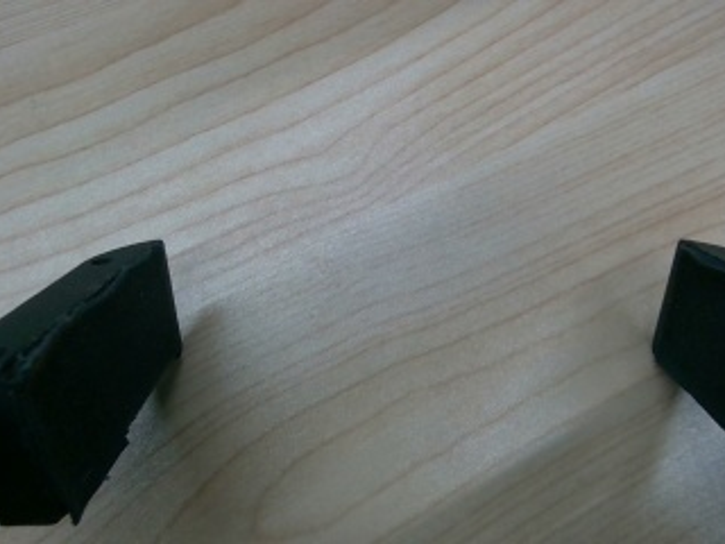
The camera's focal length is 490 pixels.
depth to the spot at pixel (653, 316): 98 mm
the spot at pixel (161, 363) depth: 81 mm
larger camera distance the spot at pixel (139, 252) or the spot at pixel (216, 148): the spot at pixel (216, 148)
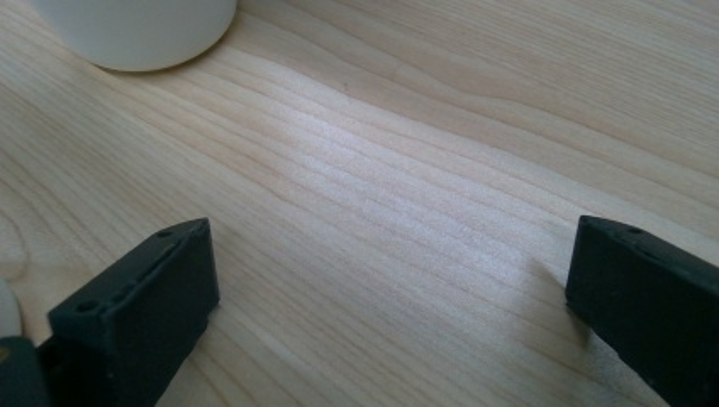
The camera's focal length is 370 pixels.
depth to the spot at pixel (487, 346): 92 mm
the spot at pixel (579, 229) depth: 79 mm
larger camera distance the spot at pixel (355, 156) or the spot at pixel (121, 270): the spot at pixel (355, 156)
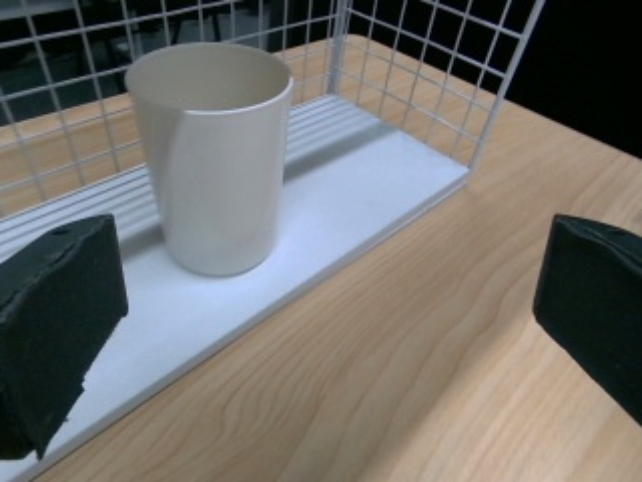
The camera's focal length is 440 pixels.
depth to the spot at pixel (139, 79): 191 mm
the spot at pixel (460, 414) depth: 217 mm
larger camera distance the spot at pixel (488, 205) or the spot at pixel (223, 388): the spot at pixel (488, 205)
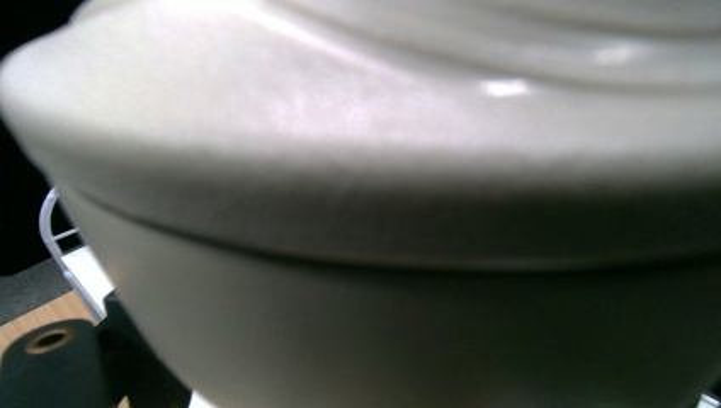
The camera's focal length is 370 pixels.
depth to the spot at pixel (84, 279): 215 mm
